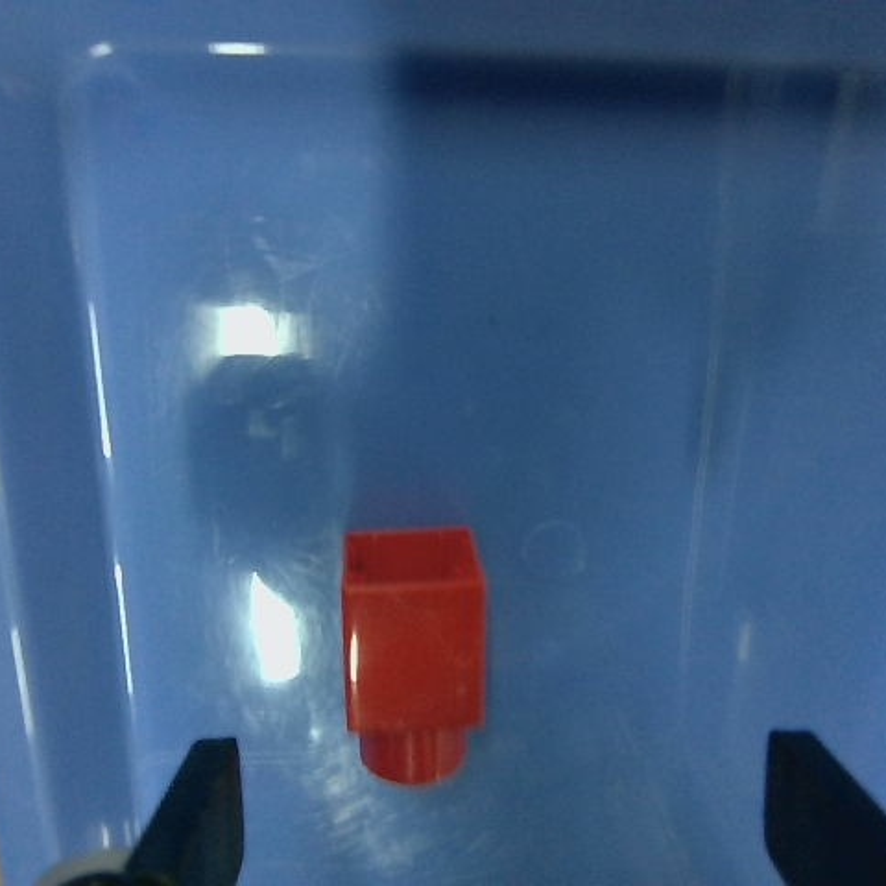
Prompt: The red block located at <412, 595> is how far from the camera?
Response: ~18.7 cm.

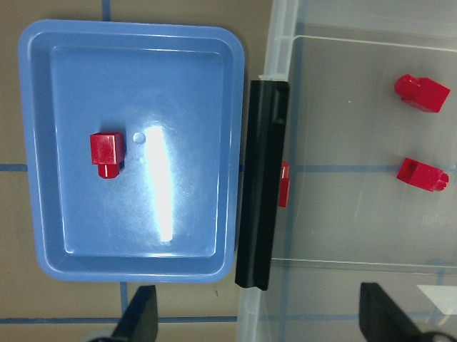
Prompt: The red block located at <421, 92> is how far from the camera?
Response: ~40.2 cm.

